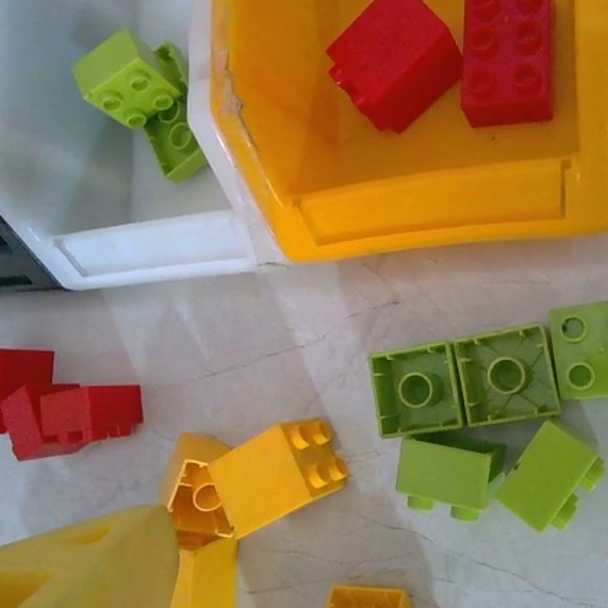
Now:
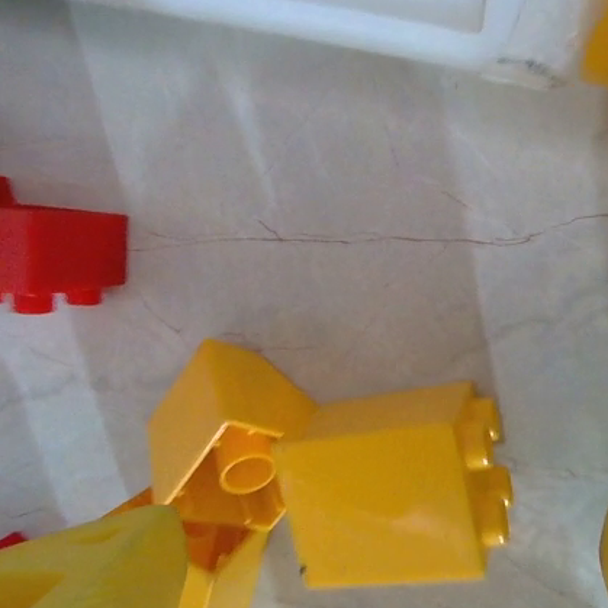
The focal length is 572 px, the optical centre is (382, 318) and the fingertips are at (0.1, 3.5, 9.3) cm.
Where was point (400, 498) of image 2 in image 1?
[266, 472]
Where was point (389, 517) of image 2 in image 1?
[263, 484]
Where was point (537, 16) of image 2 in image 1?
[260, 247]
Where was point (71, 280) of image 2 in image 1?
[112, 419]
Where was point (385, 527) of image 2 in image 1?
[263, 490]
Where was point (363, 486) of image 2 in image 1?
[249, 471]
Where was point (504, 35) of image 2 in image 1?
[254, 255]
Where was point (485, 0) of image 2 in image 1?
[241, 246]
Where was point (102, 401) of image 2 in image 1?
[137, 496]
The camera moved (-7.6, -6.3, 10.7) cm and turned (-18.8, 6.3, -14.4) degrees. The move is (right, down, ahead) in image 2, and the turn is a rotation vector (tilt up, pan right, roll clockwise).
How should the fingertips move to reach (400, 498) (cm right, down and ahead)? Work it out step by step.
Same point in image 1: (266, 472)
Lens distortion: small
Without the rotation = (266, 472) rotated by (18.8, -6.3, 14.4) degrees = (191, 243)
Parallax in y = 243 - 498 = -255 px
Pixels from centre = 243 - 318 = -75 px
Depth = (focal length * move down - pixels from centre * move ahead) / parallax = (572 * (-6.3) - (-75) * 10.7) / (-255) = (-3603.6 - (-802.5)) / (-255) = -2801.1 / (-255) = 11.0 cm
Right of the camera = (x - centre x) * depth / focal length = (400 - 382) * 11.0 / 572 = 0.3 cm
Down from the camera = (y - centre y) * depth / focal length = (498 - 318) * 11.0 / 572 = 3.5 cm
From the fingertips = (right, down, depth) - fingertips = (0.3, 3.5, 11.0) - (0.1, 3.5, 9.3) = (0.2, 0.0, 1.7) cm
Between the fingers? no
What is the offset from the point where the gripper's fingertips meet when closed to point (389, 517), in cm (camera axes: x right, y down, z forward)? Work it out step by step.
Same point in image 1: (263, 484)
Lens distortion: small
Without the rotation = (263, 484) rotated by (18.8, -6.3, 14.4) degrees = (186, 253)
Parallax in y = 253 - 517 = -264 px
Pixels from centre = 253 - 318 = -65 px
Depth = (focal length * move down - pixels from centre * move ahead) / parallax = (572 * (-6.3) - (-65) * 10.7) / (-264) = (-3603.6 - (-695.5)) / (-264) = -2908.1 / (-264) = 11.0 cm
Right of the camera = (x - centre x) * depth / focal length = (389 - 382) * 11.0 / 572 = 0.1 cm
Down from the camera = (y - centre y) * depth / focal length = (517 - 318) * 11.0 / 572 = 3.8 cm
From the fingertips = (right, down, depth) - fingertips = (0.1, 3.8, 11.0) - (0.1, 3.5, 9.3) = (0.0, 0.3, 1.7) cm
Between the fingers? maybe
